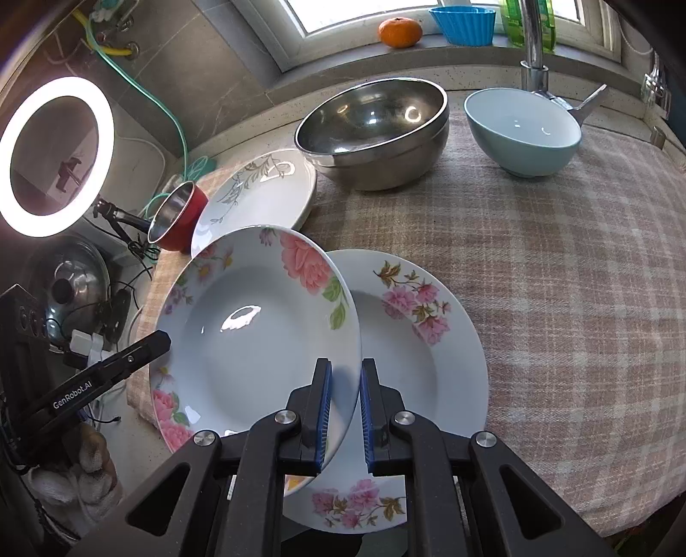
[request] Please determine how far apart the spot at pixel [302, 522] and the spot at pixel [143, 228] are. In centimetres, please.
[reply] 50.9 cm
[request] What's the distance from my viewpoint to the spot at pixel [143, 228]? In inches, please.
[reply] 14.8 in
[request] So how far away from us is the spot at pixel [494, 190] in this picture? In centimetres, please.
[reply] 19.4 cm
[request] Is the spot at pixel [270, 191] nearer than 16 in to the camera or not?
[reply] yes
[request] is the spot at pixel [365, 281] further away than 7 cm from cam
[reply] yes
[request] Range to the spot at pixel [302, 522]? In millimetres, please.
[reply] 130 mm
